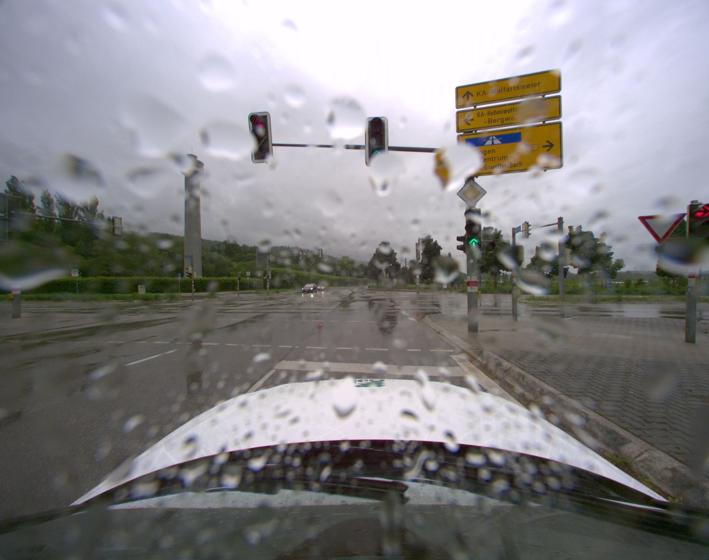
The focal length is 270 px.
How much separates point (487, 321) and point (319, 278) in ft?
226

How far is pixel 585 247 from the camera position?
34.0m

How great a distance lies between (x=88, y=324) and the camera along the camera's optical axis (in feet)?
35.9

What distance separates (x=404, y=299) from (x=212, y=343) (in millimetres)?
16093

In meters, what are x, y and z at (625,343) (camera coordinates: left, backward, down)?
(-6.21, -6.19, 1.49)

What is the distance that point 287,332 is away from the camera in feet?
25.8

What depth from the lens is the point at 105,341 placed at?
728 centimetres

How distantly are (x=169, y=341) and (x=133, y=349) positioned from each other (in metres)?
0.83

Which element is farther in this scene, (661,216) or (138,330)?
(138,330)

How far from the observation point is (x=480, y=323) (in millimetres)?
9013

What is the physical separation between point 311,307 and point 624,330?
13298mm

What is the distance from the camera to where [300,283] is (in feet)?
183

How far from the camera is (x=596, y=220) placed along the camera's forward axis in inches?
289

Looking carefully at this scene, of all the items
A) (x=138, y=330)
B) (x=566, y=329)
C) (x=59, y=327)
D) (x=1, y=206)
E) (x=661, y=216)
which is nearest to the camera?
(x=661, y=216)

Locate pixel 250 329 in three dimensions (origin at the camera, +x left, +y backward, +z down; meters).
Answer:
(3.47, -8.43, 1.61)

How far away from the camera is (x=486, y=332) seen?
7.31m

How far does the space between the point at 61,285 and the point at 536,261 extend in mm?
79617

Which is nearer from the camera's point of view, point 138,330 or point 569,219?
point 569,219

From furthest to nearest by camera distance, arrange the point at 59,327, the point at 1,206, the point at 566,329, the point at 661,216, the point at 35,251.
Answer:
the point at 35,251, the point at 1,206, the point at 59,327, the point at 566,329, the point at 661,216

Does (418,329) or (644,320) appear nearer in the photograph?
(418,329)

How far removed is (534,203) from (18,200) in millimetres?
22706

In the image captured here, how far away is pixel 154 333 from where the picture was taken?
8275mm

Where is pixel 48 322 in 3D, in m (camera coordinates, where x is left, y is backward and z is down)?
(13.39, -11.42, 1.89)
